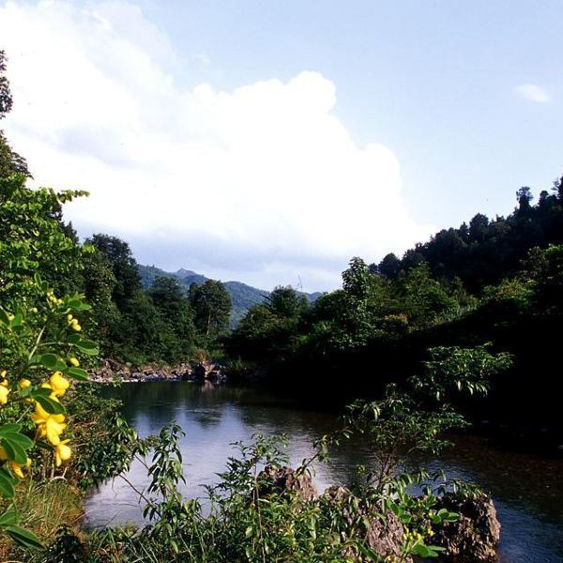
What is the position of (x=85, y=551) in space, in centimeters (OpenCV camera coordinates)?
(-116, 160, 315)

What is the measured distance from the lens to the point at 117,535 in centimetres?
290

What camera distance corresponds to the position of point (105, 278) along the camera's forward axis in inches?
1114

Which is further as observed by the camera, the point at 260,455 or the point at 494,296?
the point at 494,296

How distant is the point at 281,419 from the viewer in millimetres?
16562

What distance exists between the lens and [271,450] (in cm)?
362

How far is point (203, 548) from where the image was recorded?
104 inches

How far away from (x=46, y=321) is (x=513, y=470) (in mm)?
11170

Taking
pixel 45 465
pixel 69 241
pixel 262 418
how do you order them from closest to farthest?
1. pixel 69 241
2. pixel 45 465
3. pixel 262 418

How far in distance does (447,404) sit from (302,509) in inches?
57.0

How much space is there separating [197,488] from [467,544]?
4456 mm

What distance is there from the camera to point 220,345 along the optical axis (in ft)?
141

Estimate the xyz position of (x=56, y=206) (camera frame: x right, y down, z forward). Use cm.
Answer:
(-213, -71, 504)

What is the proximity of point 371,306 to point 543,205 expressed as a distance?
2268 centimetres

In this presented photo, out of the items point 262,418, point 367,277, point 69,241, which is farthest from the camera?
point 367,277

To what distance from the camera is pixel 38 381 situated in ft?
13.9

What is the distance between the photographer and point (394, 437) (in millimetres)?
3521

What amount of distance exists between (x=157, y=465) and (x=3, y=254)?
200cm

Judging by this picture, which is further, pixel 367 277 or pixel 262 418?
pixel 367 277

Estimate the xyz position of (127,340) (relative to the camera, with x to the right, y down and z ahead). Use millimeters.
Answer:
(-10279, 3906, 35344)

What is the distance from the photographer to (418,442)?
144 inches

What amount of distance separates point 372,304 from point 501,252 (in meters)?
14.9

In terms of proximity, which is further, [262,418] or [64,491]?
[262,418]
